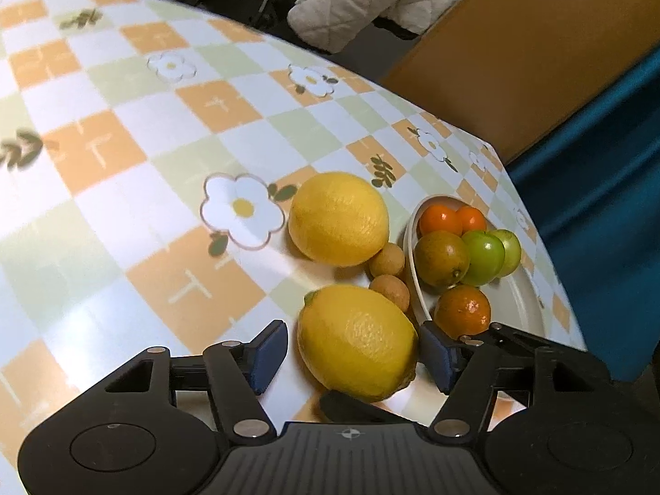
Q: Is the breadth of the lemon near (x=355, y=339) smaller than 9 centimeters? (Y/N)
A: Y
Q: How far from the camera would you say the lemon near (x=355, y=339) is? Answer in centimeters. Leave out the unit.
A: 14
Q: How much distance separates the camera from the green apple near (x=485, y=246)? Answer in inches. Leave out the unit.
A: 10
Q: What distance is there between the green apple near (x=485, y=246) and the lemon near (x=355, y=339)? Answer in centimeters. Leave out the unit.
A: 17
